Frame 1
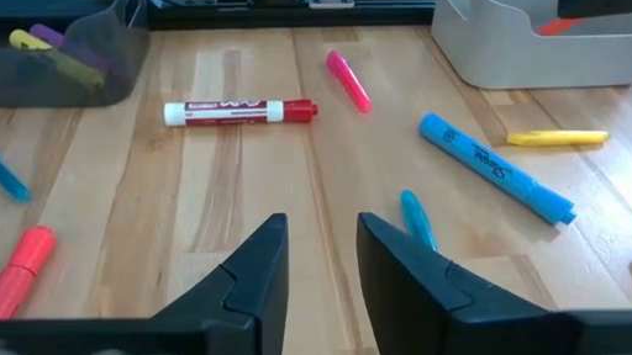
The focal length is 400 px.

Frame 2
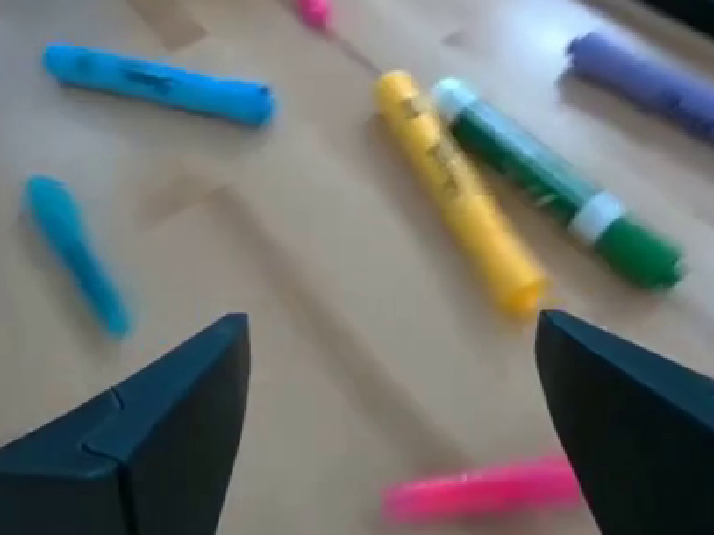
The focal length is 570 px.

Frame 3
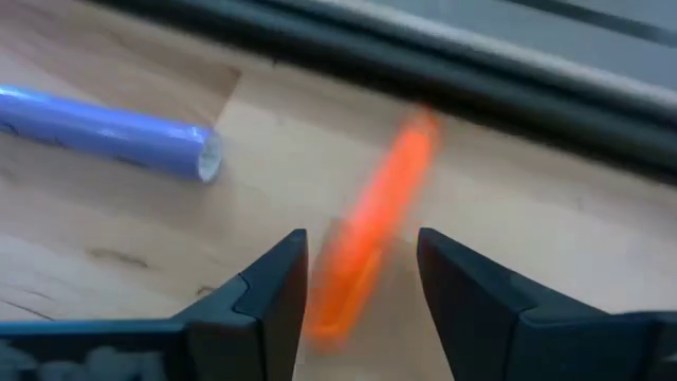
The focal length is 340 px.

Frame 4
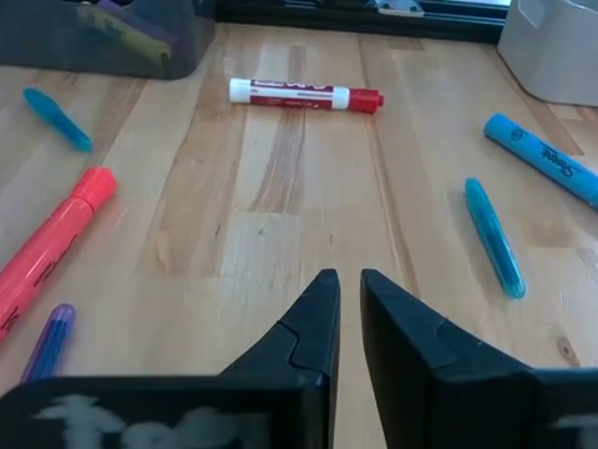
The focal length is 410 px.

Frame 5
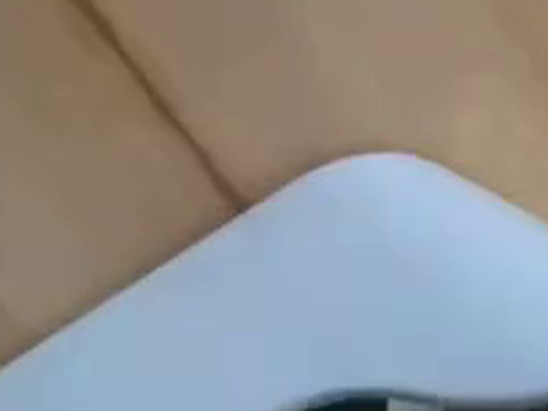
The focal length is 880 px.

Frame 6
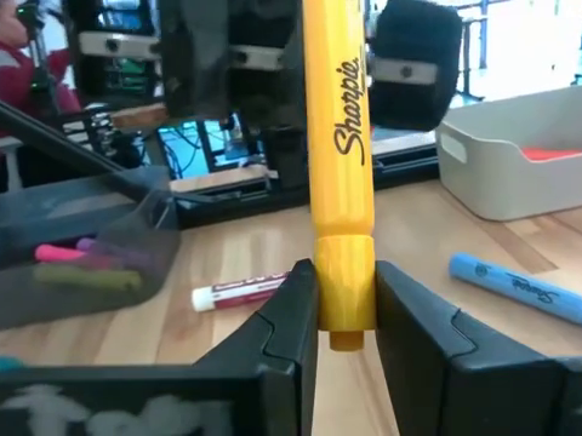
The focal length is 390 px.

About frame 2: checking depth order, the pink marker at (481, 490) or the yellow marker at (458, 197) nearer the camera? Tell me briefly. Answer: The pink marker, I think.
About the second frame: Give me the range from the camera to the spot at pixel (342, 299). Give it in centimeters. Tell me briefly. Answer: 21.1 cm or so.
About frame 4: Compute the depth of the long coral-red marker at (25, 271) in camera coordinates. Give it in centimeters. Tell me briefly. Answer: Close to 19.3 cm.
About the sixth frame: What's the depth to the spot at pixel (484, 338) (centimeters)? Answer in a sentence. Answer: That's 6.4 cm.
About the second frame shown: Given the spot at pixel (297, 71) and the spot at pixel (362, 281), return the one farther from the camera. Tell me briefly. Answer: The spot at pixel (297, 71), by depth.
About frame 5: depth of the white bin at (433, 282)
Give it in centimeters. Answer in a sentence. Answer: I'd say 10.6 cm.
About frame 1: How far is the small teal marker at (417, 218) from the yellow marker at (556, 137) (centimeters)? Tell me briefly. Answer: Straight line: 15.3 cm.
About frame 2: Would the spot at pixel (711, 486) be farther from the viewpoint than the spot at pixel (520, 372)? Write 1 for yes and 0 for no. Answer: 0
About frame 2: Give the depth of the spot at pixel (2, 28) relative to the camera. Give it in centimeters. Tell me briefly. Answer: About 31.3 cm.
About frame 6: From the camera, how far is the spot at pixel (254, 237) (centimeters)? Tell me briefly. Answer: Estimated at 42.1 cm.
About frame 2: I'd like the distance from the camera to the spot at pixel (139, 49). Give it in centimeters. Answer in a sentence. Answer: I'd estimate 29.5 cm.
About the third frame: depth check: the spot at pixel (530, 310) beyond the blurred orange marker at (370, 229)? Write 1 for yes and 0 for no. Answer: 0
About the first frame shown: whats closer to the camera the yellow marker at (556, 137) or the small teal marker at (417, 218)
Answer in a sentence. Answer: Pretty sure it's the small teal marker.
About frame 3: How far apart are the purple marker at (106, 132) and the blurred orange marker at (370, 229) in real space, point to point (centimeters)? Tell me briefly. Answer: Close to 9.5 cm.
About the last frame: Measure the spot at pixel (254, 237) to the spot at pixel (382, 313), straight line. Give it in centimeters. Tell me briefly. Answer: Straight line: 33.4 cm.
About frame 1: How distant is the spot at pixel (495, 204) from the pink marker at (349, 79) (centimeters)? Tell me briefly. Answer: approx 16.1 cm
